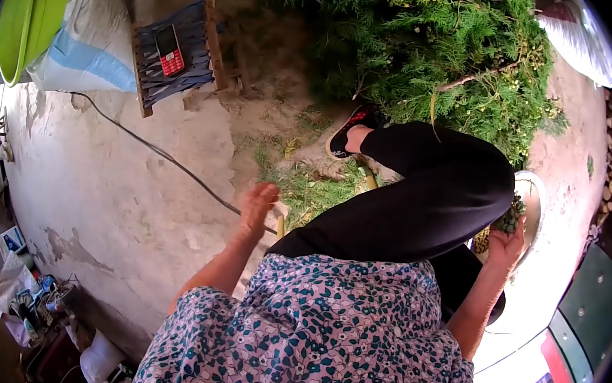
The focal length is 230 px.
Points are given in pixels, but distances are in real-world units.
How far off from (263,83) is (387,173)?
475 mm

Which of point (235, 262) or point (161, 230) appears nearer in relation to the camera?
point (235, 262)

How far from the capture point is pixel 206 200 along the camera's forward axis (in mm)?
760

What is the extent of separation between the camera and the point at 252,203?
433 mm

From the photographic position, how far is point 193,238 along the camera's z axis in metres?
0.818

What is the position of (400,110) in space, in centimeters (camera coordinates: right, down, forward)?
(25.4, -21.6, 55.3)

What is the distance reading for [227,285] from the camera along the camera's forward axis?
1.194ft

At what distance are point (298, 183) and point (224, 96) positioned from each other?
14.55 inches

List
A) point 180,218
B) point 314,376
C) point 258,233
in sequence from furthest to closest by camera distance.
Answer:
point 180,218, point 258,233, point 314,376

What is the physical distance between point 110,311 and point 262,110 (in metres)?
1.819

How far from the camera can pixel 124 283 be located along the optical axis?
0.962m

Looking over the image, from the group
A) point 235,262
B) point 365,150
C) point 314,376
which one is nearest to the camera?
point 314,376

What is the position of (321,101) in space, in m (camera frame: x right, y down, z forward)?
(0.047, -0.264, 0.641)

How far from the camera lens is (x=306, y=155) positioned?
69.1 cm

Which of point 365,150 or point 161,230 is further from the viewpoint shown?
point 161,230

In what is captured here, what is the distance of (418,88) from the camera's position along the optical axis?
51.3cm

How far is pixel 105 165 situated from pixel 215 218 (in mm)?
612

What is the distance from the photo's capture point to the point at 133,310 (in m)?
1.078

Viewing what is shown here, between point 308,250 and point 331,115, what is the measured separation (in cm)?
47.6

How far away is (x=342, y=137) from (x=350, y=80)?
14.9 cm

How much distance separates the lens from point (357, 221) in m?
0.321

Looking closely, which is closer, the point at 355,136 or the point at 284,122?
the point at 355,136

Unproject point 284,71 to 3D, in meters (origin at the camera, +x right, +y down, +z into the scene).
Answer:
(-0.061, -0.361, 0.622)
